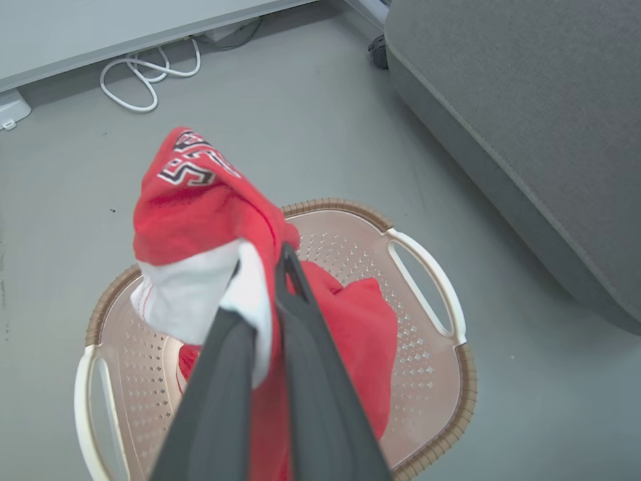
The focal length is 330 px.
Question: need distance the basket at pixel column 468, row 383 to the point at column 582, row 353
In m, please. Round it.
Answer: 0.30 metres.

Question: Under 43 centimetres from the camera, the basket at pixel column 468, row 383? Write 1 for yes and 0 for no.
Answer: 1

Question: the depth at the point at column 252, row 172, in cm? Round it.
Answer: 51 centimetres.

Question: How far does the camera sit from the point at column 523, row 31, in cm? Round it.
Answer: 34 centimetres.

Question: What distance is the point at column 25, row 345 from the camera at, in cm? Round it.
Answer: 36 centimetres.

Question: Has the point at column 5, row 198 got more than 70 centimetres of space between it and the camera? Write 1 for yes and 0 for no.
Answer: 0

